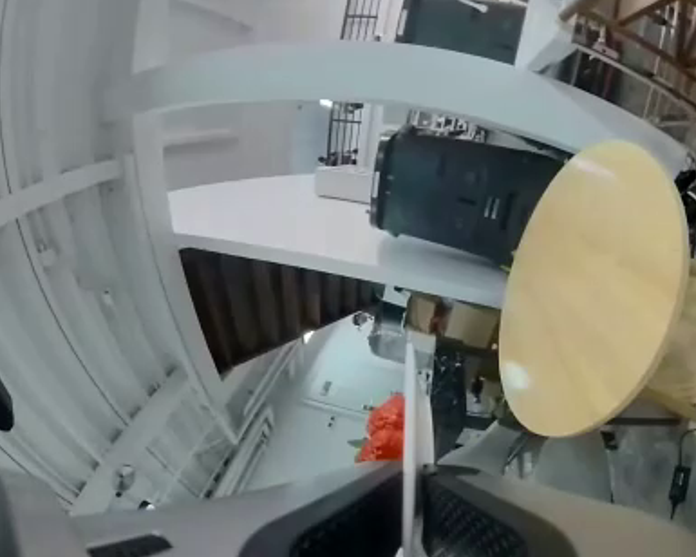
Measured from the camera, point column 201, row 123 is 5.82 m away.
The straight-line distance between point column 384, row 116 and point column 201, row 123 is 4.03 m.
In camera coordinates, point column 526, row 319 has a depth of 0.53 m.
In camera coordinates, point column 384, row 116 has a depth of 5.41 m.
From the camera, point column 516, row 154 is more distant than point column 630, row 474 by 0.61 m.
The distance separating point column 203, row 483 and point column 526, row 319 is roughly 3.60 m.
